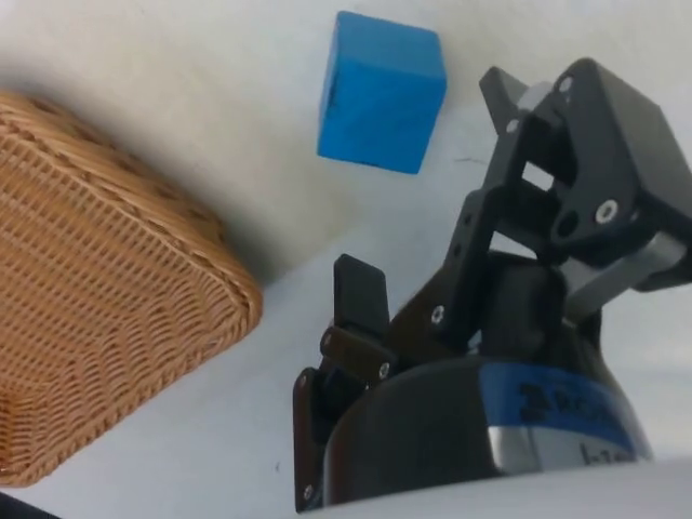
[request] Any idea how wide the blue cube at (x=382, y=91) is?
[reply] 5.1 cm.
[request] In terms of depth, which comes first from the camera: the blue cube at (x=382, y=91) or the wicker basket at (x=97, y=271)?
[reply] The blue cube.
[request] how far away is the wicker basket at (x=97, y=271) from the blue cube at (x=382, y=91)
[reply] 21.8 cm.
